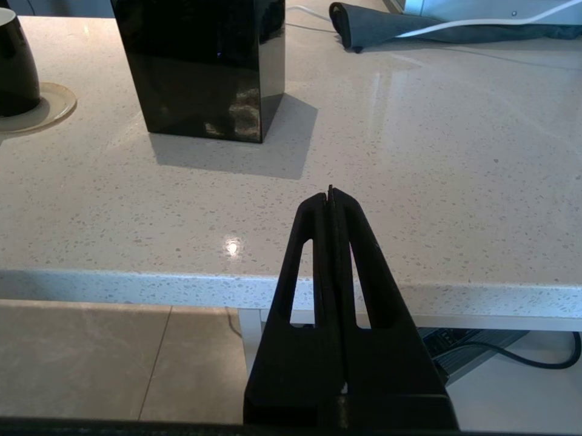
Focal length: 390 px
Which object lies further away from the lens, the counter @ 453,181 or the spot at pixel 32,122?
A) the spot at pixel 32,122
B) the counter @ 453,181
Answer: A) the spot at pixel 32,122
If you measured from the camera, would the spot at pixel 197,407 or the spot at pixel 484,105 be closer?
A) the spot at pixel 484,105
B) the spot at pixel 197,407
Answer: A) the spot at pixel 484,105
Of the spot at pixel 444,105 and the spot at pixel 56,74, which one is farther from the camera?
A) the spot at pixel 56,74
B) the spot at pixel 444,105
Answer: A) the spot at pixel 56,74
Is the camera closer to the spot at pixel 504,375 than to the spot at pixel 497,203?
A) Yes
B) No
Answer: B) No
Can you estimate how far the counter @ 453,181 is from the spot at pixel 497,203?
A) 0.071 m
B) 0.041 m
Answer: B) 0.041 m
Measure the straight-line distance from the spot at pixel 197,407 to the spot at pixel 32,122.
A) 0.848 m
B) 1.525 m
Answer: A) 0.848 m
